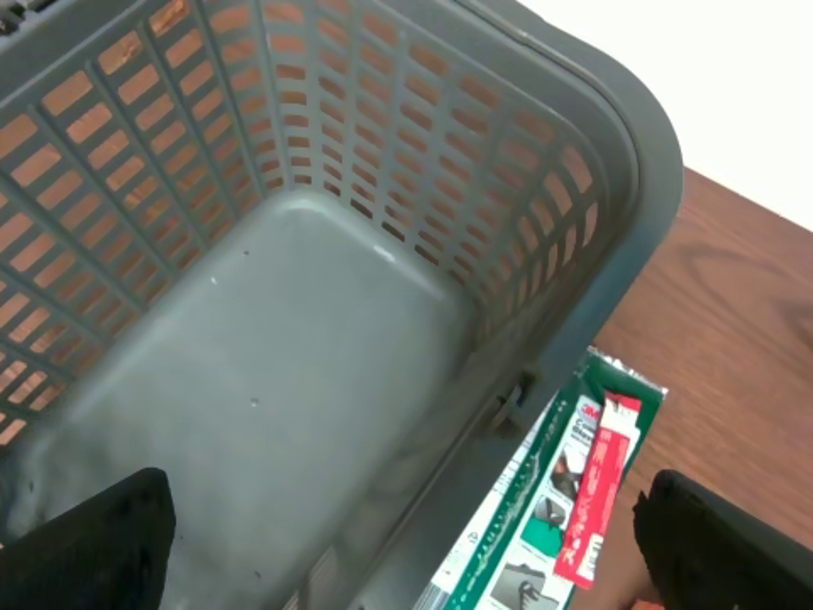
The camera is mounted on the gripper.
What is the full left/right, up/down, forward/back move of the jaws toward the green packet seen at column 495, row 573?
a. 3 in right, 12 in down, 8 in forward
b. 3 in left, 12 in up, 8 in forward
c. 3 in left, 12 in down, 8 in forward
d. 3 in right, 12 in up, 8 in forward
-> a
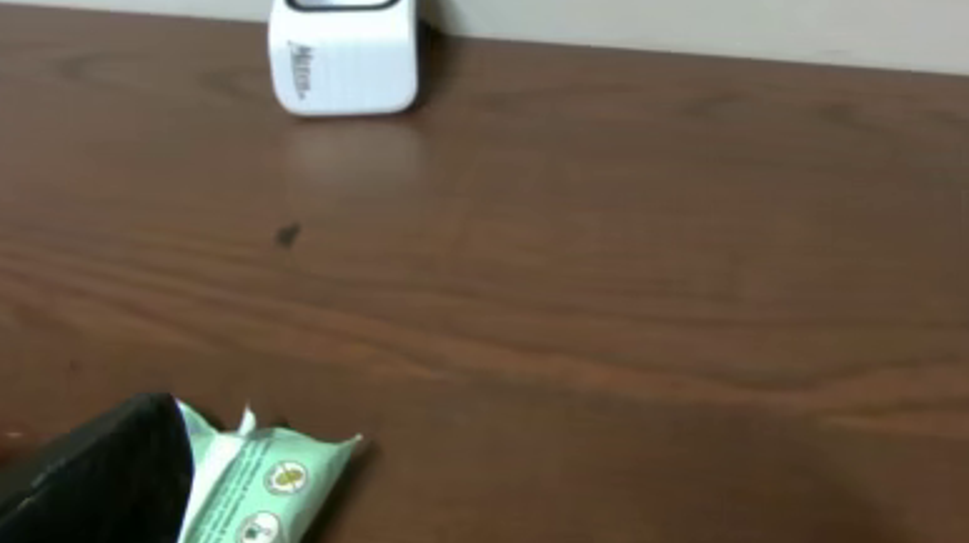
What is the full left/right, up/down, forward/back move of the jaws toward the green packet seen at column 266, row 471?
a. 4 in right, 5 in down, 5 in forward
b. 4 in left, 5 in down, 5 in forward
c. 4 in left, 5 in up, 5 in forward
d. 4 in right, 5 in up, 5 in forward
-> b
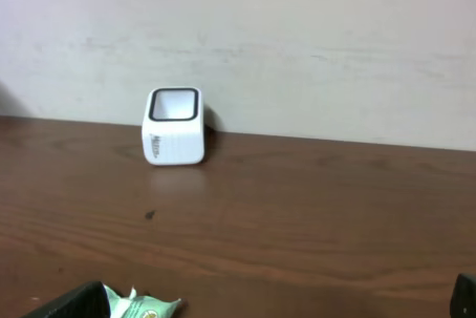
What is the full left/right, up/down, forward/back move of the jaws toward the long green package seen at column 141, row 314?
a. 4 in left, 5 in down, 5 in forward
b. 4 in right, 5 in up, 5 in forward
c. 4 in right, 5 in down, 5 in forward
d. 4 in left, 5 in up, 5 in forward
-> a
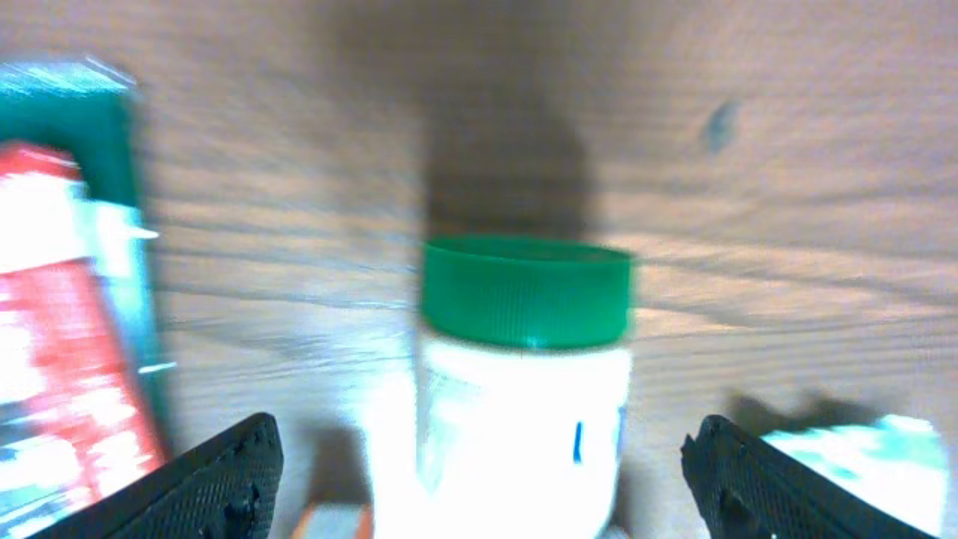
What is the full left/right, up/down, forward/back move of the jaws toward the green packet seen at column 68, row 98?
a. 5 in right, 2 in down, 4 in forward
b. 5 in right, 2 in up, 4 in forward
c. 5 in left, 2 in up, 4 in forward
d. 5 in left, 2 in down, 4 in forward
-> c
